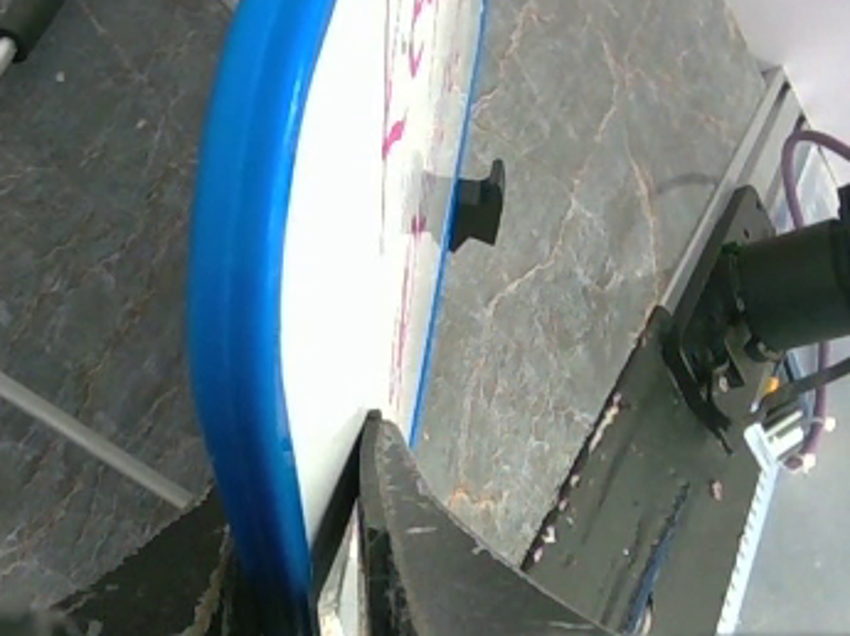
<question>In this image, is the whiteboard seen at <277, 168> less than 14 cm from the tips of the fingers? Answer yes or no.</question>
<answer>yes</answer>
